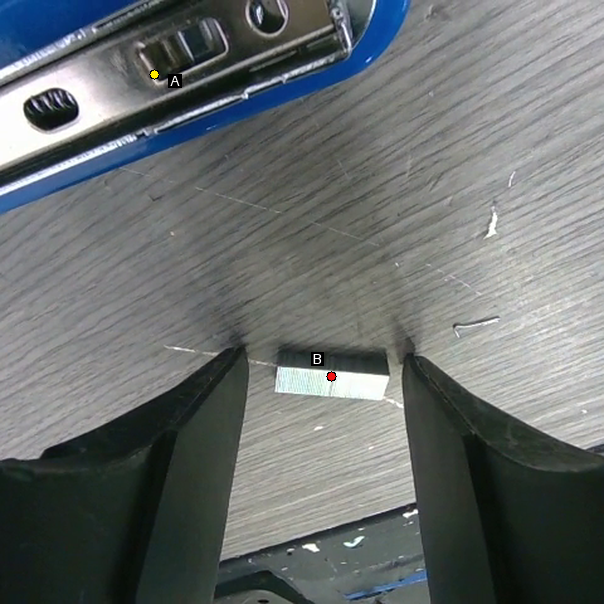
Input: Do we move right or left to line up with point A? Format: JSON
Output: {"answer": "left"}
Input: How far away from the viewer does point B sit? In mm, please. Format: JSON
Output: {"answer_mm": 153}
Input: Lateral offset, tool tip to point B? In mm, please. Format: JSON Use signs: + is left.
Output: {"left_mm": -3}
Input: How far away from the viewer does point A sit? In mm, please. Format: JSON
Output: {"answer_mm": 73}
